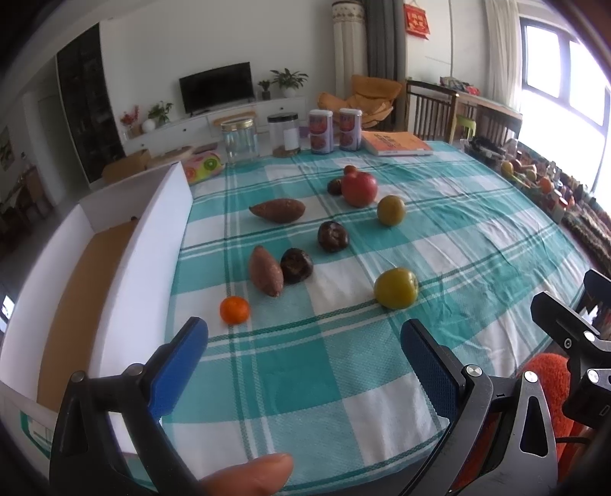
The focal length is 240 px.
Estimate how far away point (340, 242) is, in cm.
32.1
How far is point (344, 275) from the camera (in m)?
0.301
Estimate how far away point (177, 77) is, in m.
1.919
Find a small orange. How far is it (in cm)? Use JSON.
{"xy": [234, 309], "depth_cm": 24.7}
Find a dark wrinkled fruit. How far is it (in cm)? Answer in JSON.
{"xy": [296, 262], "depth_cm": 29.2}
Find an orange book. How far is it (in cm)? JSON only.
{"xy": [378, 143], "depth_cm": 59.9}
